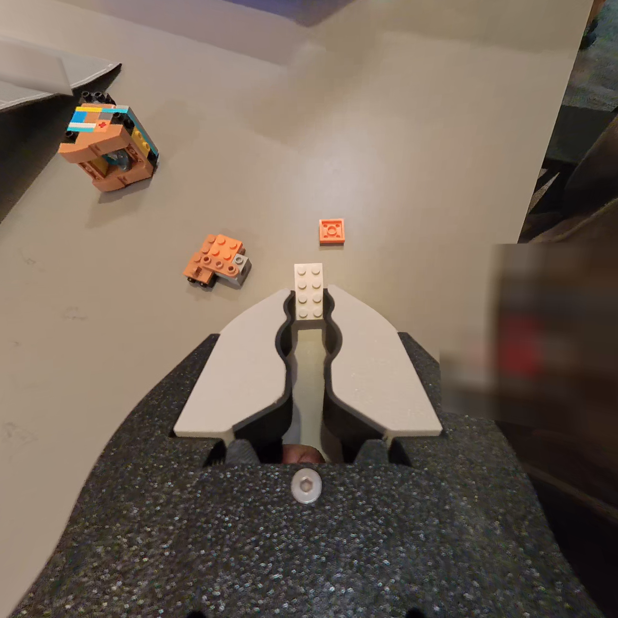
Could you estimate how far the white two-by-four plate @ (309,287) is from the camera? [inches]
About 5.8 in
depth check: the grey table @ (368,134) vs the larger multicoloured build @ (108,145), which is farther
The grey table
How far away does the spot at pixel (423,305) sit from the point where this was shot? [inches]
About 6.2 in
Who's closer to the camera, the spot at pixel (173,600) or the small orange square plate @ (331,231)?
The spot at pixel (173,600)
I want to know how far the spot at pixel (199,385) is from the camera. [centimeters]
About 7.5 cm
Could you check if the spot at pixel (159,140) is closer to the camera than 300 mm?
Yep
